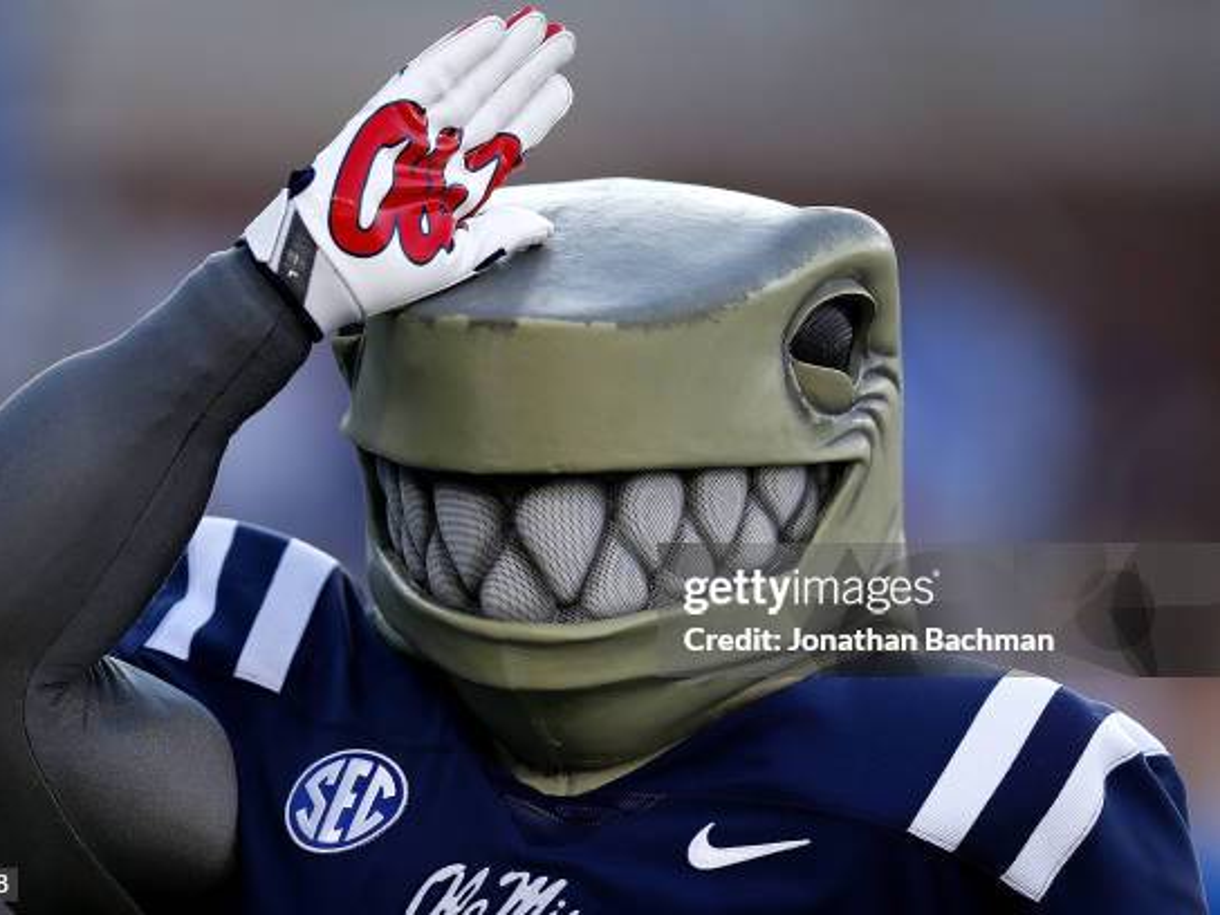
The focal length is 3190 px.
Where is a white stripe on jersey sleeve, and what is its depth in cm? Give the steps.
Location: (1077, 803)
Edges: (1019, 891), (1133, 721)
Size in pixels = √((1133 - 1019)² + (891 - 721)²) = 205 px
Real size ≈ 13.2 cm
Distance from the camera = focal length × real size / size in pixels = 3190 × 13.2 / 205 = 205.4 cm
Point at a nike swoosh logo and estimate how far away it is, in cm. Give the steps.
Location: (732, 853)
Edges: (687, 853), (808, 844)
Size in pixels = √((808 - 687)² + (853 - 844)²) = 121 px
Real size ≈ 8.1 cm
Distance from the camera = focal length × real size / size in pixels = 3190 × 8.1 / 121 = 213.5 cm
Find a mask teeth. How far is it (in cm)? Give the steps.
Location: (593, 534)
Edges: (386, 548), (817, 521)
Size in pixels = √((817 - 386)² + (548 - 521)²) = 432 px
Real size ≈ 28.7 cm
Distance from the camera = focal length × real size / size in pixels = 3190 × 28.7 / 432 = 211.9 cm
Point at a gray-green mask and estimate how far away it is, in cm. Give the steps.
Location: (624, 458)
Edges: (454, 682), (817, 211)
Size in pixels = √((817 - 454)² + (682 - 211)²) = 595 px
Real size ≈ 39.6 cm
Distance from the camera = focal length × real size / size in pixels = 3190 × 39.6 / 595 = 212.3 cm
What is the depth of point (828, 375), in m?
2.17
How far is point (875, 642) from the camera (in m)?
2.20
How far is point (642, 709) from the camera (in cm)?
214.1
